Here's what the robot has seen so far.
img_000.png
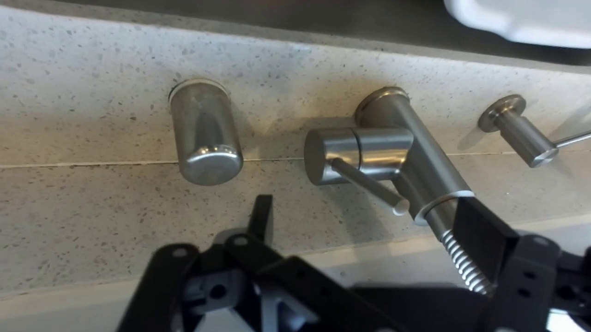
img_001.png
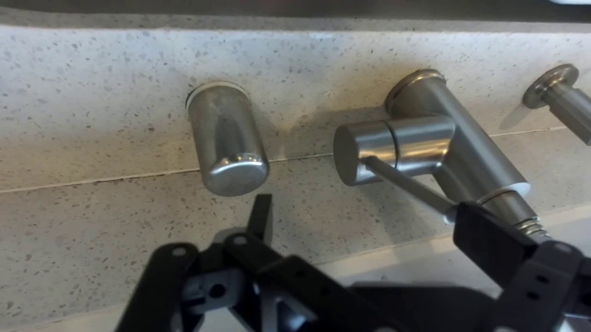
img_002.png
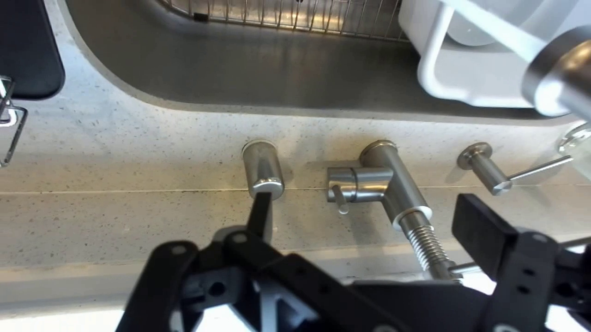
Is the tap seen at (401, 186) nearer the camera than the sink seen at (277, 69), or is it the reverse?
the tap
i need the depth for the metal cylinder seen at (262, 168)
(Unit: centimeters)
39.6 centimeters
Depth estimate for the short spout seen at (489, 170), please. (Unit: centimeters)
48.4 centimeters
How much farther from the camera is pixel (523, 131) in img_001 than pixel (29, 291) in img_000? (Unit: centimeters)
19.3 centimeters
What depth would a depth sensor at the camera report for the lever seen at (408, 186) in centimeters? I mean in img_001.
18.5 centimeters
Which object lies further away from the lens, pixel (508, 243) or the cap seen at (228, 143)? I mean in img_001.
the cap seen at (228, 143)
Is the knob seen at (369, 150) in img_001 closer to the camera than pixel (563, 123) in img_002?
yes
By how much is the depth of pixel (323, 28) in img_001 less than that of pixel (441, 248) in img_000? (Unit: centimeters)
10.0 centimeters
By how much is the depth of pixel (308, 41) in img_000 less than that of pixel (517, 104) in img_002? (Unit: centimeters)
23.9 centimeters
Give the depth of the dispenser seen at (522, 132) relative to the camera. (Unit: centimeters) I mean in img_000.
35.6 centimeters
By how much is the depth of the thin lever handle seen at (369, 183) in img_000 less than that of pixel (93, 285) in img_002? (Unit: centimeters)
14.0 centimeters
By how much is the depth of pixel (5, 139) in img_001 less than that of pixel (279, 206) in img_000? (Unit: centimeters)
8.6 centimeters
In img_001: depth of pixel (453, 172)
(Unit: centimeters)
23.8 centimeters
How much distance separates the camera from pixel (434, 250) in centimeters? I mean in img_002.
36.0 centimeters
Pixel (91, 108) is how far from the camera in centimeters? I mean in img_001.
21.8 centimeters
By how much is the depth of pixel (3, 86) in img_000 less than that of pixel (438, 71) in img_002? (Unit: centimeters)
25.9 centimeters
